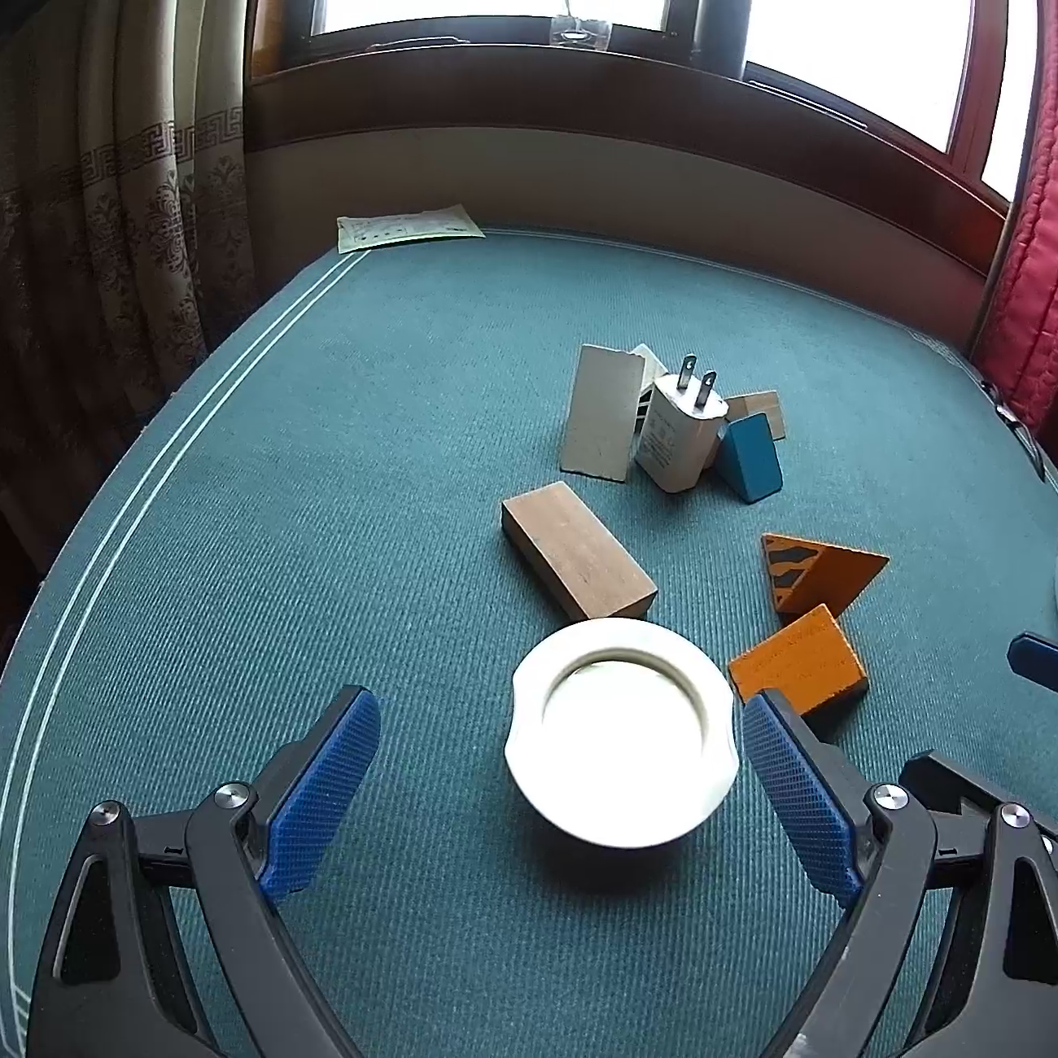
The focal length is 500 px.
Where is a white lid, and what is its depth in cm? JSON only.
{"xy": [619, 747], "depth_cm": 12.7}
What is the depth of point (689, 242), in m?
0.512
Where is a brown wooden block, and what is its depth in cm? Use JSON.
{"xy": [588, 570], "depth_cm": 16.9}
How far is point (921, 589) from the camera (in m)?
0.203
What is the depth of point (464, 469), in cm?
21.2
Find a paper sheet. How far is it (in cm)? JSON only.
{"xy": [356, 233], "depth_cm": 41.2}
